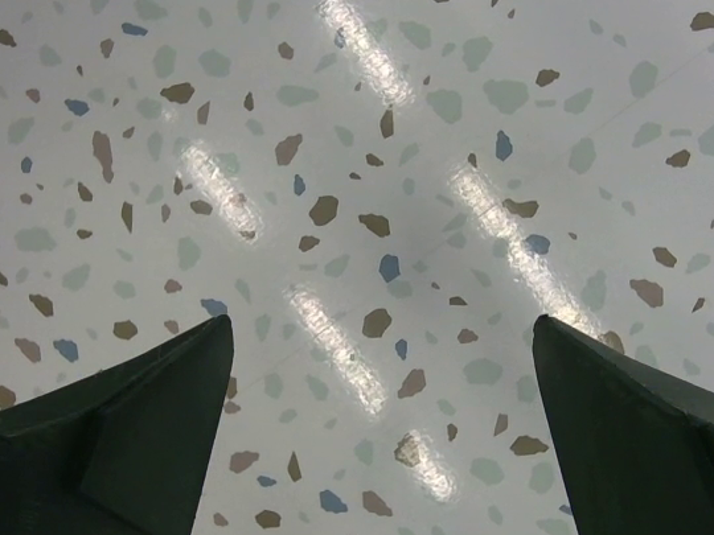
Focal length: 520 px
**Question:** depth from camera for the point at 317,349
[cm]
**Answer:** It's 30.7 cm away.

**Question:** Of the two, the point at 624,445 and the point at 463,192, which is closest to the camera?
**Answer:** Should be the point at 624,445.

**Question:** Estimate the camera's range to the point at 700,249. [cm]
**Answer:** About 26.6 cm from the camera.

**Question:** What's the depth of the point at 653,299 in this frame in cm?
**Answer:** Depth: 27.2 cm.

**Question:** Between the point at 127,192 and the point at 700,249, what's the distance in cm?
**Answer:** 32.8 cm or so.

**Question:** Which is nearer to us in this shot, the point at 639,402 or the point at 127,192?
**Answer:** The point at 639,402, I think.

